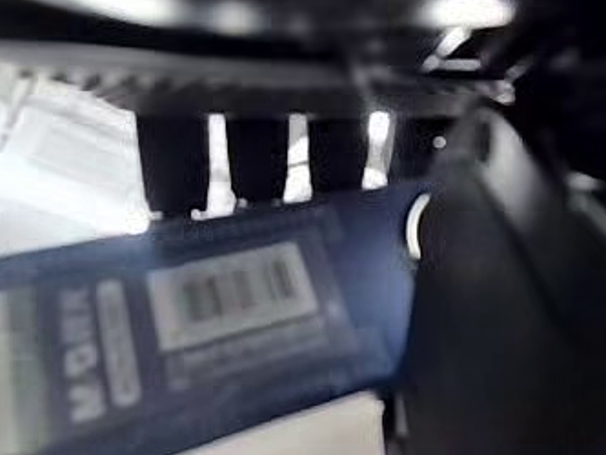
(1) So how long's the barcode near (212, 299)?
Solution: Roughly 2.3 cm
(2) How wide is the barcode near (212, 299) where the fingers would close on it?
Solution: Roughly 1.2 cm
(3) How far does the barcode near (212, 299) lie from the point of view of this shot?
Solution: Roughly 8.2 cm
